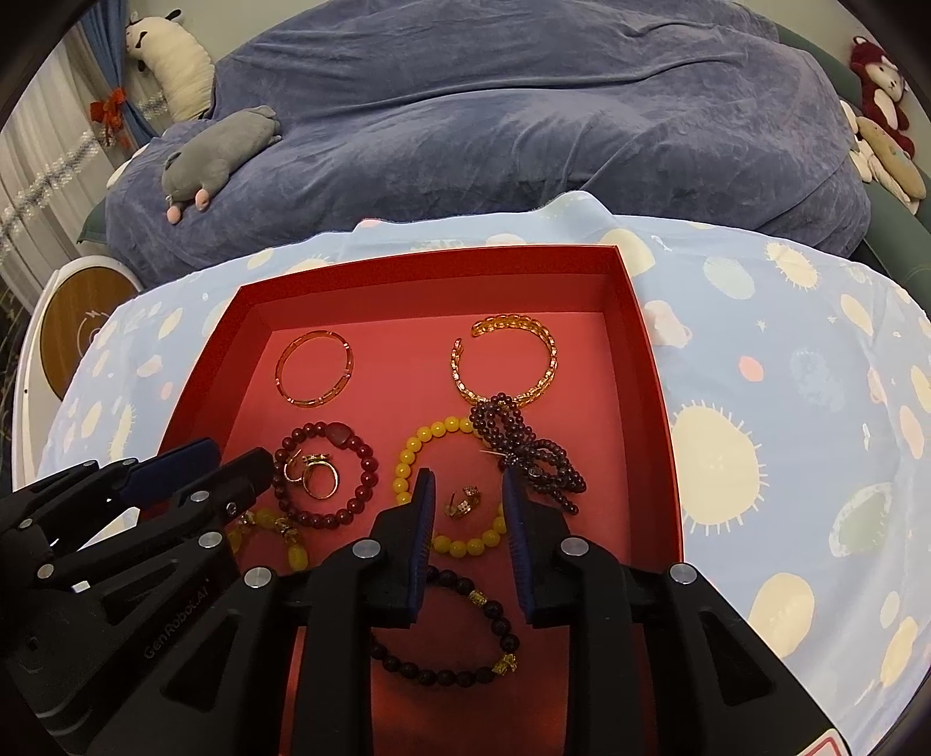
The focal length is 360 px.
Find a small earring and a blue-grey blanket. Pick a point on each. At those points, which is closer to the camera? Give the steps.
Small earring: pixel (473, 497), depth ≈ 15.5 cm
Blue-grey blanket: pixel (415, 109), depth ≈ 67.8 cm
Compare the depths: 15.5 < 67.8
Closer to the camera: small earring
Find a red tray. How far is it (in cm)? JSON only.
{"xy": [402, 310], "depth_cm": 21.8}
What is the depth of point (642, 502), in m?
0.126
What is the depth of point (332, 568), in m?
0.069
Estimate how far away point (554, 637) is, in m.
0.119
